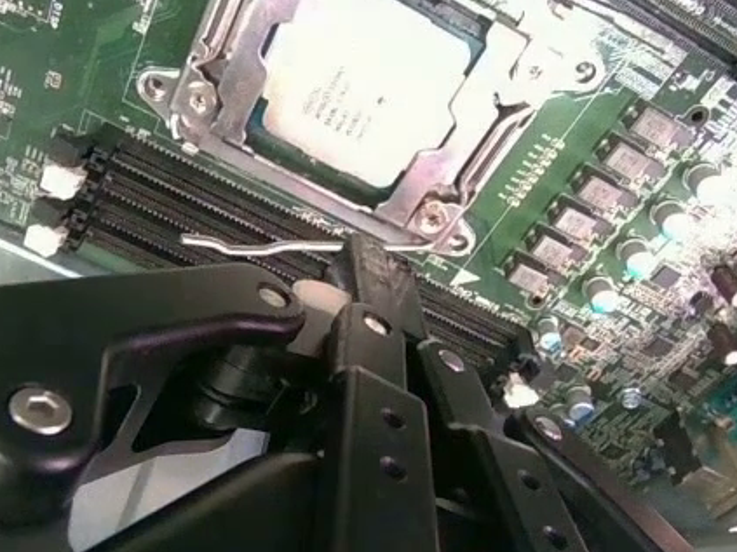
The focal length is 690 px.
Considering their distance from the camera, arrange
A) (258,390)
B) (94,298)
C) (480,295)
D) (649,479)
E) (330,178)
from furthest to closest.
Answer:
(649,479) > (480,295) > (330,178) > (258,390) > (94,298)

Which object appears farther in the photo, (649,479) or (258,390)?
(649,479)

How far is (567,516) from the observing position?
91mm

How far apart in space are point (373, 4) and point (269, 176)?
5.5 centimetres

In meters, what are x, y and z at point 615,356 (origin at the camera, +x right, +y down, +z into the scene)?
(0.080, 0.026, 0.228)

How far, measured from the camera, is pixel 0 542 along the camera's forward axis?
6.3 centimetres

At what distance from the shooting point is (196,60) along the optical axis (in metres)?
0.175

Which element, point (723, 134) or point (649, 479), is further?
point (649, 479)

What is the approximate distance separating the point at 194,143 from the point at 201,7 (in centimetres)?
3.5

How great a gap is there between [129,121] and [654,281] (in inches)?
6.26

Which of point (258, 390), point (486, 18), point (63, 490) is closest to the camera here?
point (63, 490)

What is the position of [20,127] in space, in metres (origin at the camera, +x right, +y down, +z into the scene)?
(-0.099, -0.042, 0.191)

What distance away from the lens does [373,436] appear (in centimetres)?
8.6

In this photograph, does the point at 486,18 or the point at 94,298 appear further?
the point at 486,18

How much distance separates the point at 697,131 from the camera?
18.7 cm

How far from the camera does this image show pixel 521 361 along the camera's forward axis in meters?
0.212

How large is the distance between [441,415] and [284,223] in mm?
108

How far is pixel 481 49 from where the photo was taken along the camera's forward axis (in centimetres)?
17.0

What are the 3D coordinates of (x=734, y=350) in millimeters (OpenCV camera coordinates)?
(109, 23, 211)

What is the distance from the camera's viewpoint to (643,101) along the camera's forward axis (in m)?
0.183

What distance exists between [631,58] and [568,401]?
0.364 feet

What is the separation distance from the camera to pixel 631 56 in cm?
17.6

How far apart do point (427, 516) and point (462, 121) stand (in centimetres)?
12.4
